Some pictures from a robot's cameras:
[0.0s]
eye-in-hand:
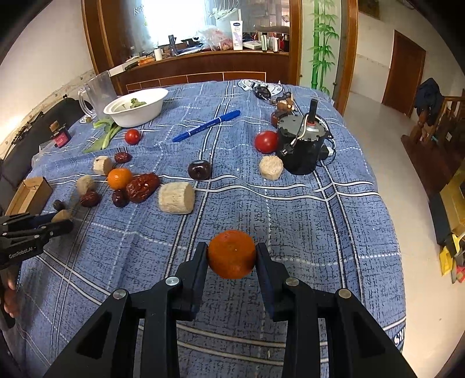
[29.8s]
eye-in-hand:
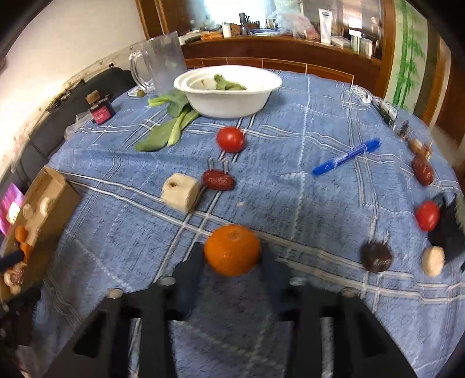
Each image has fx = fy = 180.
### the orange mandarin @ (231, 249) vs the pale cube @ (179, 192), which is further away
the pale cube

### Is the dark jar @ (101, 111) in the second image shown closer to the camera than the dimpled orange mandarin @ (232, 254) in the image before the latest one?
no

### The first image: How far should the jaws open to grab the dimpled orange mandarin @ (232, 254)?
approx. 3 centimeters

